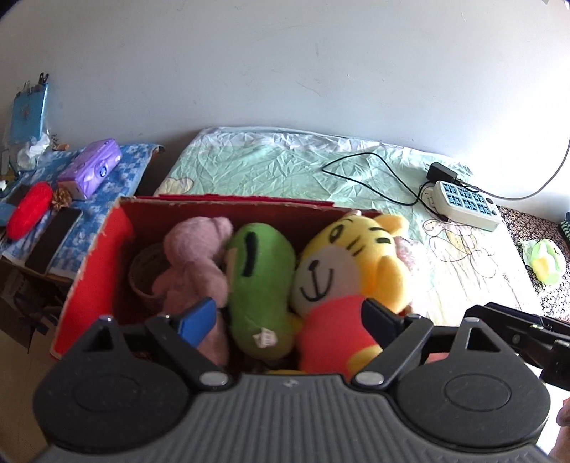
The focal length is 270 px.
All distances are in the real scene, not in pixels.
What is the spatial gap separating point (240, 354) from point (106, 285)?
0.160 meters

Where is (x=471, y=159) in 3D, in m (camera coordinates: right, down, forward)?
(0.559, -0.245, 0.665)

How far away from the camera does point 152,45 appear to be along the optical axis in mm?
467

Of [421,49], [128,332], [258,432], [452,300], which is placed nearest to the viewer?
[258,432]

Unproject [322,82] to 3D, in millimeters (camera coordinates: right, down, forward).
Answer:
(70, -374, 560)

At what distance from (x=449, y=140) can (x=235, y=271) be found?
715 millimetres

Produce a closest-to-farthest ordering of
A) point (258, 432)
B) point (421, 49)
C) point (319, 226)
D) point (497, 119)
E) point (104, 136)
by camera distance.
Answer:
point (258, 432) → point (319, 226) → point (421, 49) → point (497, 119) → point (104, 136)

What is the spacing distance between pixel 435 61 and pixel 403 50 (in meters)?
0.092

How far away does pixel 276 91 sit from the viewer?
58.3 cm

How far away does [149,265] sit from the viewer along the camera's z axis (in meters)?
0.308

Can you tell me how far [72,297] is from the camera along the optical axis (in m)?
0.168

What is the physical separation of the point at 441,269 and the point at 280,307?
31.0 centimetres

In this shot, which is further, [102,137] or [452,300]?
[102,137]

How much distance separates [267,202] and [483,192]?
52.0 centimetres

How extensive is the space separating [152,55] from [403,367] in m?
0.766

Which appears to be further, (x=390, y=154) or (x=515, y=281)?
(x=390, y=154)

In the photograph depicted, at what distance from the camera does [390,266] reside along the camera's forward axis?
19.3 cm

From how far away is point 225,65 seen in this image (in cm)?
52.9

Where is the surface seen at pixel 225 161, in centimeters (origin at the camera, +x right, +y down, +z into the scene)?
(-14.6, -16.3, 54.3)

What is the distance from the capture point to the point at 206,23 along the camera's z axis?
0.443 m

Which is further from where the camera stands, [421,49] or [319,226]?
[421,49]

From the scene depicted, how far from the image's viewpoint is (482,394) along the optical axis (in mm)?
42

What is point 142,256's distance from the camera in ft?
0.962
